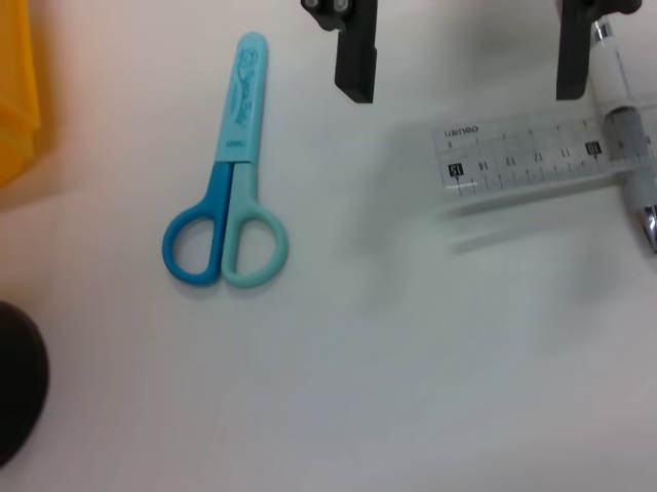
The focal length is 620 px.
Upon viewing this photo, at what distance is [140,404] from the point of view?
0.253 m

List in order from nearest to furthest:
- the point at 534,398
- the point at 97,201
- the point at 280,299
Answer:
the point at 534,398
the point at 280,299
the point at 97,201

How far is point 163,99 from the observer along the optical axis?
303mm

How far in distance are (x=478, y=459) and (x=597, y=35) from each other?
0.171m

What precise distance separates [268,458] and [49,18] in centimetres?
26.0

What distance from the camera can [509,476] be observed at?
0.704ft

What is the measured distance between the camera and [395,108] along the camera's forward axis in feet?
0.897

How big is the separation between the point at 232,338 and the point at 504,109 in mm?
147

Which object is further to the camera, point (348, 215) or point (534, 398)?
point (348, 215)

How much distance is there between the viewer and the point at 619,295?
0.743ft

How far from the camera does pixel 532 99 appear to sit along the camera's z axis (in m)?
0.260

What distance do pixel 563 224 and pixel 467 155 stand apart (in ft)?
0.150

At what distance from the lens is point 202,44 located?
0.309m

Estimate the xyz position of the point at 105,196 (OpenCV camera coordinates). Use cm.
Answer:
(-10.0, -2.4, 29.1)

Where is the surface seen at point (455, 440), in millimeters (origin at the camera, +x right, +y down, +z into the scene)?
(47, 68, 222)

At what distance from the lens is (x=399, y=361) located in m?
0.235

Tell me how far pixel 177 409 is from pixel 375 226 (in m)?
0.108

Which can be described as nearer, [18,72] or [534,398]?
[534,398]

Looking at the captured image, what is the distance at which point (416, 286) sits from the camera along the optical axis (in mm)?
244

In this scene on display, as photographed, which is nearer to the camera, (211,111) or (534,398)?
(534,398)

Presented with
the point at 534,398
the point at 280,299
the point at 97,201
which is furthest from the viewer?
the point at 97,201

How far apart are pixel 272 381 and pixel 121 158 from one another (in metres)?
0.132

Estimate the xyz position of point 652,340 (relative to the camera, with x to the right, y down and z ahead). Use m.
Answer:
(0.115, 0.032, 0.219)
